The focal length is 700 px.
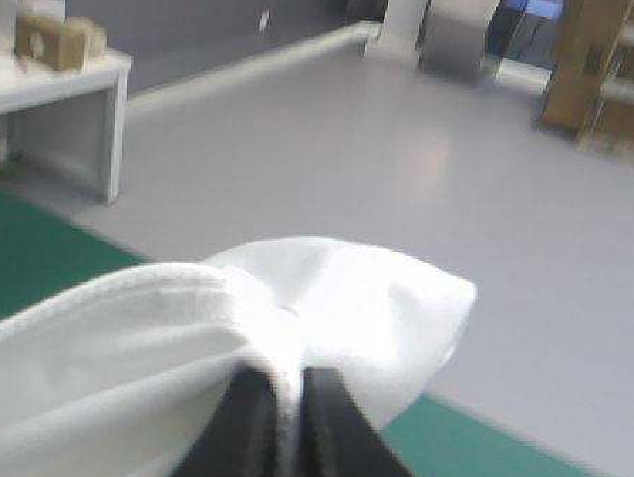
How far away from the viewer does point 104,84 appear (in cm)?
236.2

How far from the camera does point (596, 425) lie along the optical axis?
205.4cm

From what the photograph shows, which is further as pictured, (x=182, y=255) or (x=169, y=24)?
(x=169, y=24)

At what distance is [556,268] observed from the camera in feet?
9.517

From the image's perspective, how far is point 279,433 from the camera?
0.106 m

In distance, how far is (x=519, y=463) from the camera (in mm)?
851

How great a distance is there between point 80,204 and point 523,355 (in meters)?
1.652

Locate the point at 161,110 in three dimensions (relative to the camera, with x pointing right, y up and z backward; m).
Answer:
(-0.802, 0.660, -3.575)

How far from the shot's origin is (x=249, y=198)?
292.3cm

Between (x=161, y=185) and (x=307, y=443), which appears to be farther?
(x=161, y=185)

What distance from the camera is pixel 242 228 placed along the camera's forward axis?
8.805ft

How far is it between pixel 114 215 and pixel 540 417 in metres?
1.593

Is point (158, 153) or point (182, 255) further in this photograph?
point (158, 153)

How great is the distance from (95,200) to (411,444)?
2084mm

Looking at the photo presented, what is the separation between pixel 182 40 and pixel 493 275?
220.9 centimetres

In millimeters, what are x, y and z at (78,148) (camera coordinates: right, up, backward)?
(-920, 346, -2668)

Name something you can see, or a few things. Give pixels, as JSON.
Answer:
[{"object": "T-shirt", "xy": [107, 409]}]

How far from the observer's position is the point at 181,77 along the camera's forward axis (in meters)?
3.910
